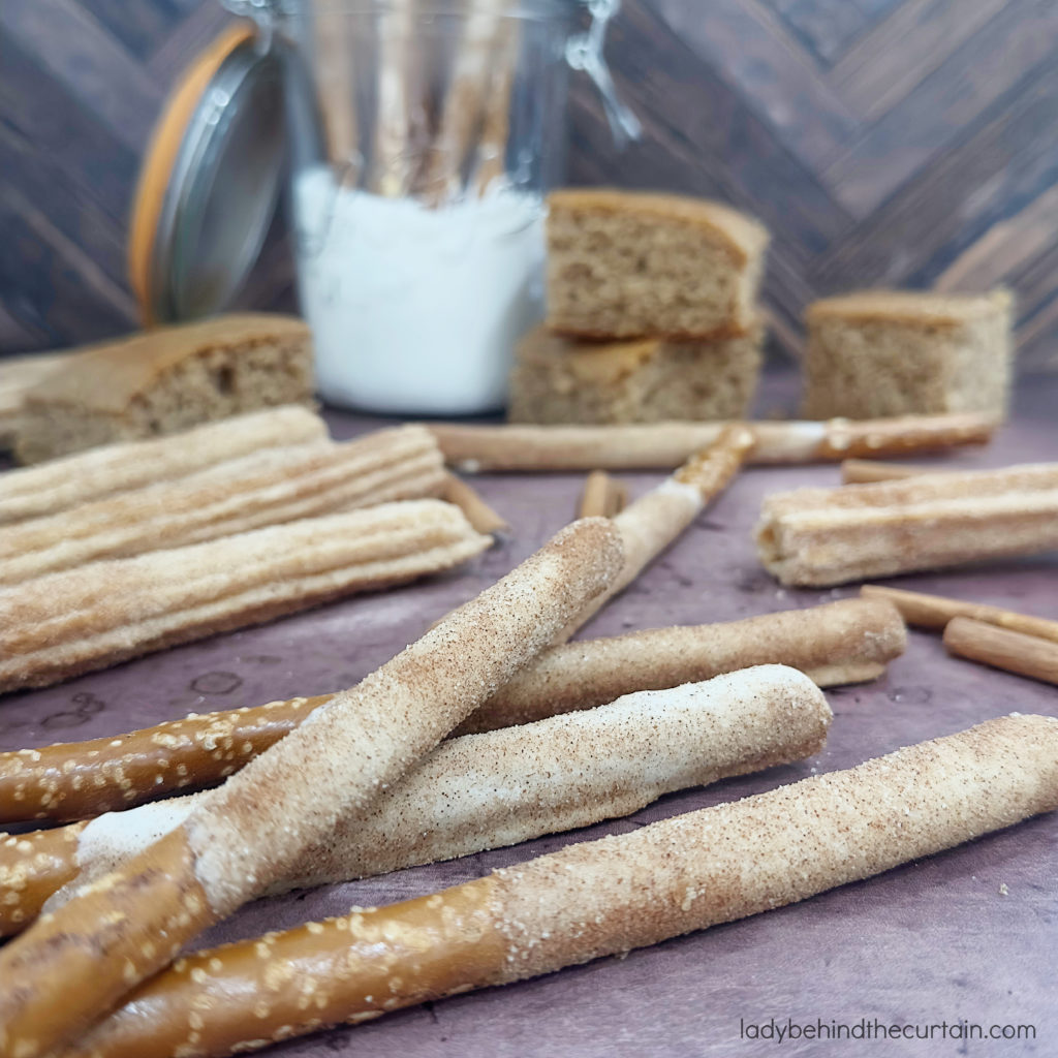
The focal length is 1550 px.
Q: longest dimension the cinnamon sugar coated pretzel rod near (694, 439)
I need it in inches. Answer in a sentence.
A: Lengthwise, the cinnamon sugar coated pretzel rod near (694, 439) comes in at around 6.2 inches.
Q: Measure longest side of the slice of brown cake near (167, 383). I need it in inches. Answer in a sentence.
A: Lengthwise, the slice of brown cake near (167, 383) comes in at around 3.3 inches.
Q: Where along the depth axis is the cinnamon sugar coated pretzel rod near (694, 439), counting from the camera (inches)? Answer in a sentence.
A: The picture puts the cinnamon sugar coated pretzel rod near (694, 439) at a depth of 17.5 inches.
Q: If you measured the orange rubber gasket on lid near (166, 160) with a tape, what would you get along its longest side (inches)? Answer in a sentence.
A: The longest visible dimension of the orange rubber gasket on lid near (166, 160) is 3.6 inches.
